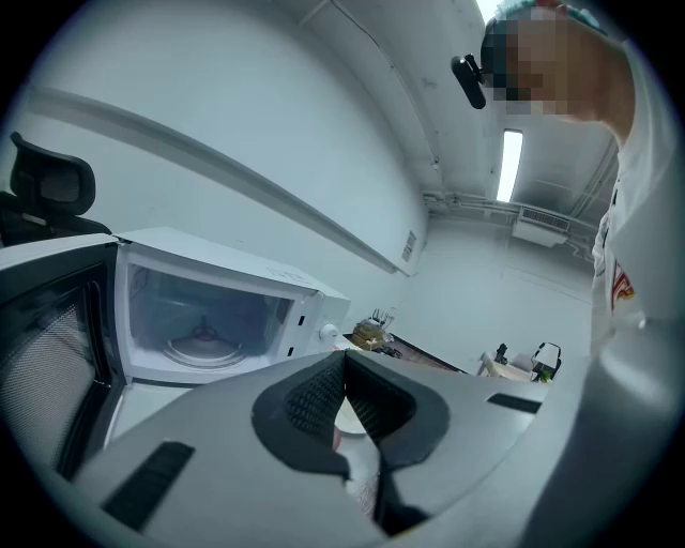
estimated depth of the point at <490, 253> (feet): 8.1
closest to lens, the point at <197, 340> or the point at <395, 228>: point at <197, 340>
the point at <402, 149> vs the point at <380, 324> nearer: point at <402, 149>
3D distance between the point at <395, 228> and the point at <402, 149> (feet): 4.1
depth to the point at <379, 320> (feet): 9.3
